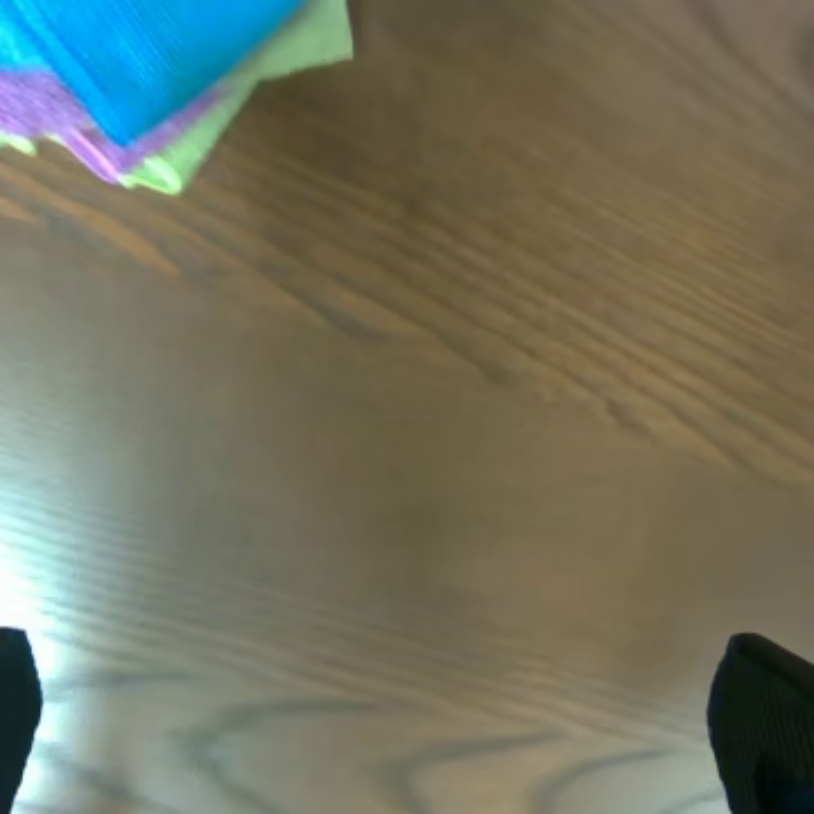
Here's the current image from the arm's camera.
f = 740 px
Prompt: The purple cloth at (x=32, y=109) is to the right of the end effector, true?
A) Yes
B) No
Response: B

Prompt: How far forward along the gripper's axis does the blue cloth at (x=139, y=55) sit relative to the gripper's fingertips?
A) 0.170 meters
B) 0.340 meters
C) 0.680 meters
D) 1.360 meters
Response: A

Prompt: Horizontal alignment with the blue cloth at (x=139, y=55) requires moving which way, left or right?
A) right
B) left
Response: B

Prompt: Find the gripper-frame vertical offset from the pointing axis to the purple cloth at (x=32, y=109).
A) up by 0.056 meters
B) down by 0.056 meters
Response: A

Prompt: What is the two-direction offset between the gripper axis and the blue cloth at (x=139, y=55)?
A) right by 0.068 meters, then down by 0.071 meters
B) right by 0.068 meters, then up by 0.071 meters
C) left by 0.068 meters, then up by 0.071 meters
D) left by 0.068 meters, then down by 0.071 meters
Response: C

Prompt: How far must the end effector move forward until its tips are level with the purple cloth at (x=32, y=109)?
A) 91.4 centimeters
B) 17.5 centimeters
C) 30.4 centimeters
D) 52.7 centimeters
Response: B

